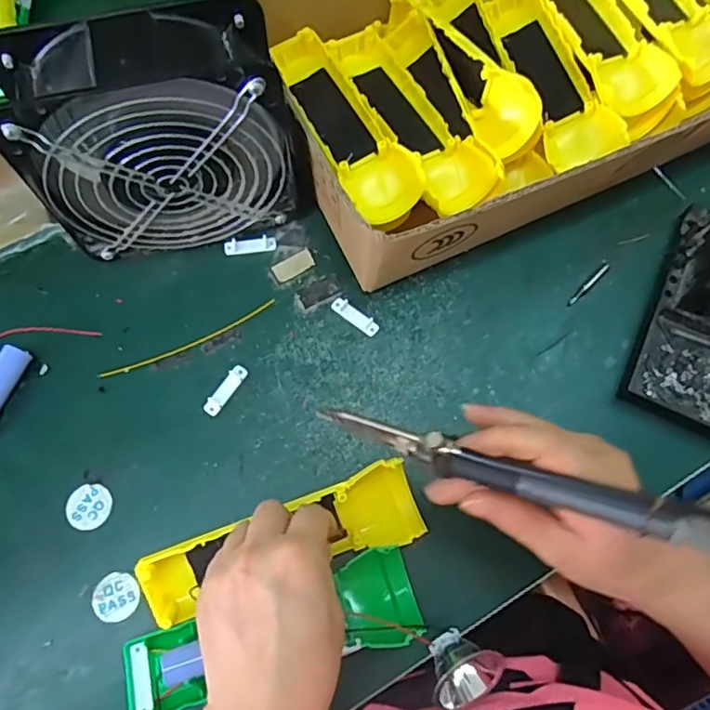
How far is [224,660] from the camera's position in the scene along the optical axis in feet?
0.840

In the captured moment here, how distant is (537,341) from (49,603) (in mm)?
352

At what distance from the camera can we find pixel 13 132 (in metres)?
0.285

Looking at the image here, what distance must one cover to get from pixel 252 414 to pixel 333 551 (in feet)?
0.341

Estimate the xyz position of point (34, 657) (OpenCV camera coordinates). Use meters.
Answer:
(-0.184, 0.174, 0.329)

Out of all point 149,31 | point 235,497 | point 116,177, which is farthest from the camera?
point 235,497

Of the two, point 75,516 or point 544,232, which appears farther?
point 544,232

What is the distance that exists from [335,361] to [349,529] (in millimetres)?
111

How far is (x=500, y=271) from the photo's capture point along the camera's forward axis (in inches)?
16.39

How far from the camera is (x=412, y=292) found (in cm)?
41.1

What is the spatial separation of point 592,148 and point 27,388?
0.420 metres

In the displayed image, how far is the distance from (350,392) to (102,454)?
16.6 centimetres

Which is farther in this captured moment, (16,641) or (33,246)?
(33,246)

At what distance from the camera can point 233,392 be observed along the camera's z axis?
382 mm

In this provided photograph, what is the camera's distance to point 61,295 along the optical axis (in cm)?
40.6

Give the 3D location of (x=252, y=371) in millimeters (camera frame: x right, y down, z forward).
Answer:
(-70, 11, 389)

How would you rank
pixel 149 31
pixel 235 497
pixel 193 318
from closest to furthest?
pixel 149 31, pixel 235 497, pixel 193 318

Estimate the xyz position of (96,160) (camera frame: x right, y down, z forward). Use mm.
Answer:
(-143, -108, 316)

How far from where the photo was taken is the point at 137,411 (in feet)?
1.238

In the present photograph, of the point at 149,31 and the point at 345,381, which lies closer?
the point at 149,31

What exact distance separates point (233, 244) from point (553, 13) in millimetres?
293

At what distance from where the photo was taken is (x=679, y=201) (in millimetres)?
440

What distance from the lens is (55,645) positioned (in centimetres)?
33.1
